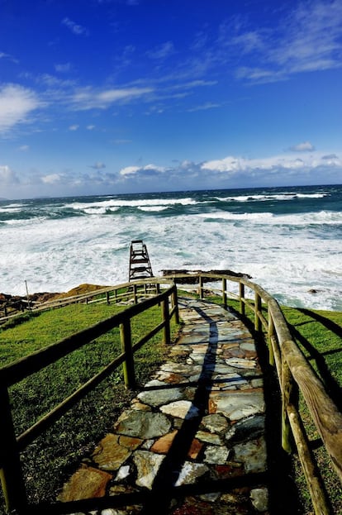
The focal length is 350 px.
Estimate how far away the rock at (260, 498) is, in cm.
242.8
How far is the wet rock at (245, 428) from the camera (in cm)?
332.6
